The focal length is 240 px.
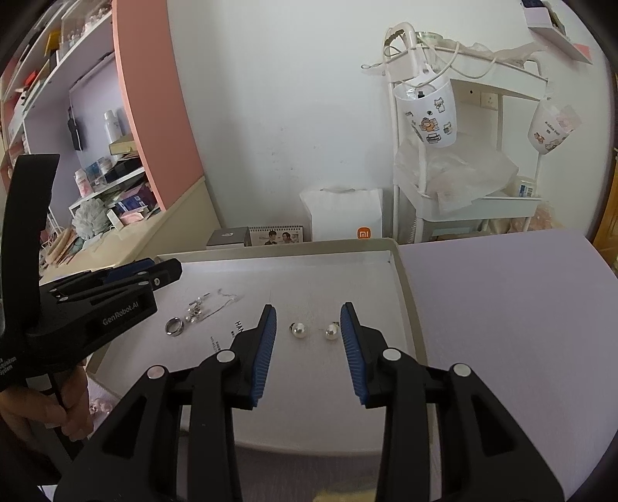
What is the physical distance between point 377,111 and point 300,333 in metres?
0.625

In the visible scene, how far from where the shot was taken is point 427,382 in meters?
0.065

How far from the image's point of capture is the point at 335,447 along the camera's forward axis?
112 millimetres

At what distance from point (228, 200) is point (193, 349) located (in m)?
0.646

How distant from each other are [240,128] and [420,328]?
67.8 cm

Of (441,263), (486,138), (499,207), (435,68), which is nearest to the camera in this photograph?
(441,263)

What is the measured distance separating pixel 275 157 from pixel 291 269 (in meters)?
0.520

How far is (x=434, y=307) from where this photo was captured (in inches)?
7.31

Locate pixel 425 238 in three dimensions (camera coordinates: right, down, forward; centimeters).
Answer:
(35.8, -4.0, 66.2)

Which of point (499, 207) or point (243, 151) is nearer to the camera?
point (499, 207)

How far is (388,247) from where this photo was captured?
0.230 meters

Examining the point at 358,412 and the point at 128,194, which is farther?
the point at 128,194

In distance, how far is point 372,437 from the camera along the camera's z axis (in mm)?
112

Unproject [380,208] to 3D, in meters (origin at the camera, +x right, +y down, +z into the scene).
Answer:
(0.213, -0.126, 0.674)

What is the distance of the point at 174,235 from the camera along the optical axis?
0.525 meters

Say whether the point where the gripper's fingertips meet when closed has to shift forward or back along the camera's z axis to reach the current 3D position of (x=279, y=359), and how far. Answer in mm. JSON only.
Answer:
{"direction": "forward", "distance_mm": 43}

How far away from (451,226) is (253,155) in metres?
0.676

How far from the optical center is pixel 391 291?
0.671 feet

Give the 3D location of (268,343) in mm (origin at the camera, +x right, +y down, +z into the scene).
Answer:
(-17, 39, 94)

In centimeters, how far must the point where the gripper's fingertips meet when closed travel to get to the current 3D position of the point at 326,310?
7.7

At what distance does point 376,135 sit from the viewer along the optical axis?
608 mm

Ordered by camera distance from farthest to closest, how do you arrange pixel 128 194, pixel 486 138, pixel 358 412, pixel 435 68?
pixel 486 138, pixel 128 194, pixel 435 68, pixel 358 412

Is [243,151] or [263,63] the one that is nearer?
[263,63]

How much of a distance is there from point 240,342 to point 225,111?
69.1cm

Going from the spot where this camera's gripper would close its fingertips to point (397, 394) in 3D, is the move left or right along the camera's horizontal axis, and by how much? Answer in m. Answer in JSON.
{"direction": "right", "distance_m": 0.025}

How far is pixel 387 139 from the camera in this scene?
0.611m

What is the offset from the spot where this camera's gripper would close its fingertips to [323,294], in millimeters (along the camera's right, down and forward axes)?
(14, 3, 88)
